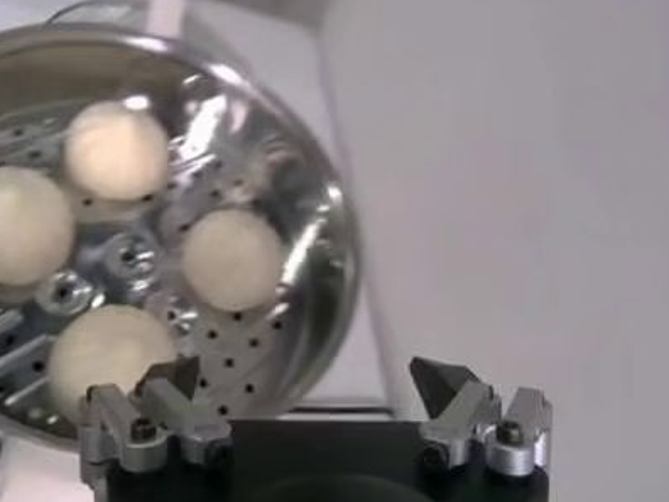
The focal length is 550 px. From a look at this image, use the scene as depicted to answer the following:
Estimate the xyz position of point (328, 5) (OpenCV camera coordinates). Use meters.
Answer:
(-0.011, -0.371, 0.830)

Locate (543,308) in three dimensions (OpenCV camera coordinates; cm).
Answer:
(15.4, 4.3, 43.0)

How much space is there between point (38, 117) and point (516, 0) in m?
0.407

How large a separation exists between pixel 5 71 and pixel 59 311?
0.545 ft

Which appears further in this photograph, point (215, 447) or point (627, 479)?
point (627, 479)

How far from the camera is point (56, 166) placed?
388mm

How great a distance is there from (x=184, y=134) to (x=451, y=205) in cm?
25.5

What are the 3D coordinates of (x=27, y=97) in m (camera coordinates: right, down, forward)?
(-0.229, -0.114, 0.387)

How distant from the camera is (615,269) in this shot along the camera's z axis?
38.2 cm

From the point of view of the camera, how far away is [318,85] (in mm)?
823

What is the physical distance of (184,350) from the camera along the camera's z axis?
0.369 m

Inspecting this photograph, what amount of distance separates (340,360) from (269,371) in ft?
0.691

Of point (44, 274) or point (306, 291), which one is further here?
point (306, 291)

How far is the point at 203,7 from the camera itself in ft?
2.656

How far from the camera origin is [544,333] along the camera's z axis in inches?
16.76

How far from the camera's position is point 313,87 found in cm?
81.6

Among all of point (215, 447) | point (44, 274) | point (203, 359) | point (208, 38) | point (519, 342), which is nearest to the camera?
point (215, 447)

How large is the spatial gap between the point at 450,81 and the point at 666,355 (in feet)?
1.041

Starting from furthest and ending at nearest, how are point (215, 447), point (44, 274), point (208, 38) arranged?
point (208, 38) → point (44, 274) → point (215, 447)

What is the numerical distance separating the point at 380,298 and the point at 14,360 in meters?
0.403

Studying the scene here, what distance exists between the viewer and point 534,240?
443 millimetres

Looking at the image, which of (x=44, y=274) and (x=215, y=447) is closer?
(x=215, y=447)

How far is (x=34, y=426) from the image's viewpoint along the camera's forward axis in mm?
304
